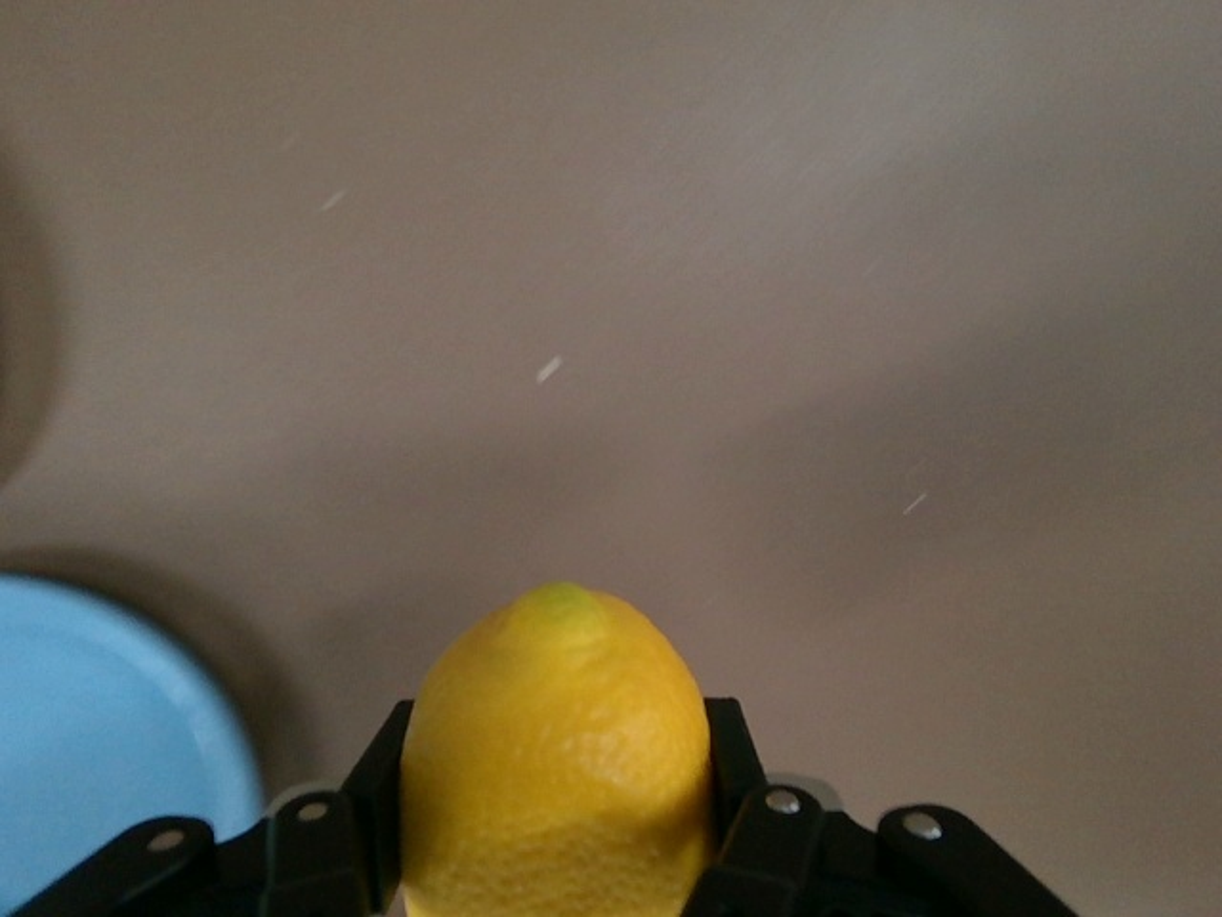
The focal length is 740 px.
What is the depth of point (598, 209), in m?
0.283
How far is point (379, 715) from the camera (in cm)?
31.8
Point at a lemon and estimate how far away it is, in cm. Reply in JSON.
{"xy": [558, 784], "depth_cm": 11.9}
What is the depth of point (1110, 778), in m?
0.338
